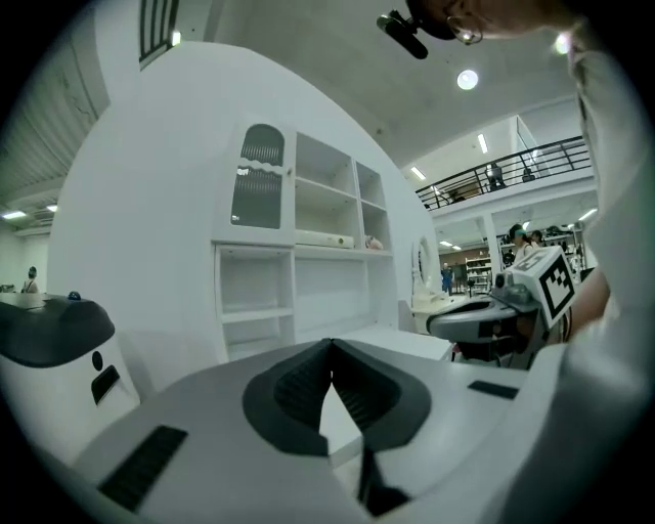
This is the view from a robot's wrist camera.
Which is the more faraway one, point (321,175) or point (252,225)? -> point (321,175)
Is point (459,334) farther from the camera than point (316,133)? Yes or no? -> no
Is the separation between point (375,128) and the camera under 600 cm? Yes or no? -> yes
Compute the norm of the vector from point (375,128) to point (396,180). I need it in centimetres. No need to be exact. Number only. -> 330
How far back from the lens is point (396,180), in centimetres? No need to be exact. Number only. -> 168
